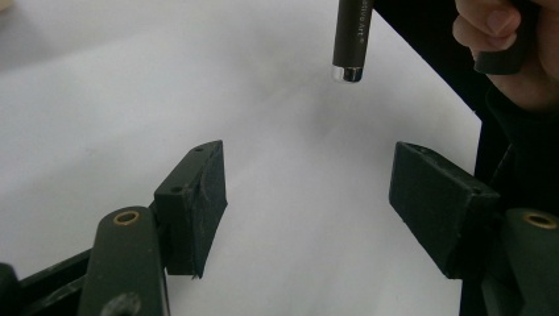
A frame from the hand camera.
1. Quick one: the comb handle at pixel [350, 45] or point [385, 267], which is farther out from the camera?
point [385, 267]
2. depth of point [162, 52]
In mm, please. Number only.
183
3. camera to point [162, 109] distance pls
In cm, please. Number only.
16
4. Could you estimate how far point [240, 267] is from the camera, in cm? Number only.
15
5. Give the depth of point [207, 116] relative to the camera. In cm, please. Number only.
18
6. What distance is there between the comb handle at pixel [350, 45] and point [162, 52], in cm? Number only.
12
